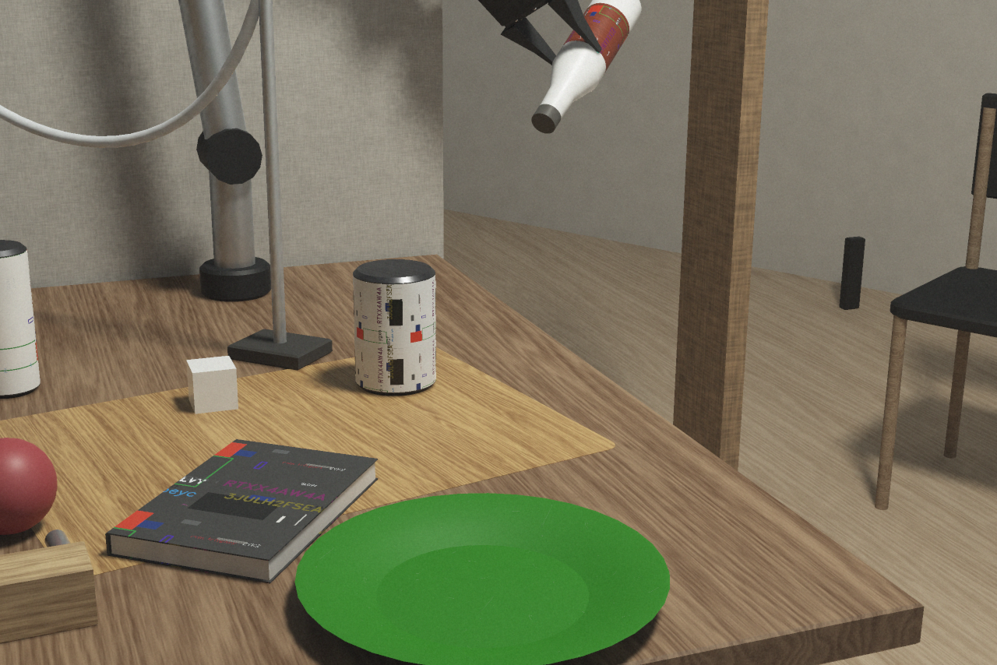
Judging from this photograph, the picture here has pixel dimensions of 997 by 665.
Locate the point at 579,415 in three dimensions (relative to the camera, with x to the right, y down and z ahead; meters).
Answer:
(0.071, 0.072, 1.165)

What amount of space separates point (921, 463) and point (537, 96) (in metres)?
2.658

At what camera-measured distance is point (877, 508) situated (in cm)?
289.2

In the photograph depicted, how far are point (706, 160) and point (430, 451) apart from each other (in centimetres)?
149.1

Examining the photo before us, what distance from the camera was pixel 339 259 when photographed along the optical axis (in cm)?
167.6

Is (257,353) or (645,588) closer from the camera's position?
(645,588)

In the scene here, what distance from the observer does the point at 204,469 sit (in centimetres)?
100.1

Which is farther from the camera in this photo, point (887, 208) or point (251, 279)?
point (887, 208)

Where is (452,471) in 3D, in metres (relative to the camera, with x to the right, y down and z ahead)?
(-0.036, 0.108, 1.045)

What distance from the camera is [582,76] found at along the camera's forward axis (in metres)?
1.568

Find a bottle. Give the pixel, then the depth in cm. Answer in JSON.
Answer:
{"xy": [584, 60], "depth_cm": 157.0}

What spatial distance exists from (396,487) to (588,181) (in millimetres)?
4334

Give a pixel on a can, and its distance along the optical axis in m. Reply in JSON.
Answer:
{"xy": [395, 326], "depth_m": 1.183}

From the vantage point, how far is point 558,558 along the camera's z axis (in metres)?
0.896

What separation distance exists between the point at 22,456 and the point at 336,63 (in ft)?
2.670

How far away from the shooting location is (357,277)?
118.7 cm

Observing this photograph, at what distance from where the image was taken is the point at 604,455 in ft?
3.542

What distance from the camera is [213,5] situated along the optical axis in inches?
55.57

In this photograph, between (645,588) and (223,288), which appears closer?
(645,588)
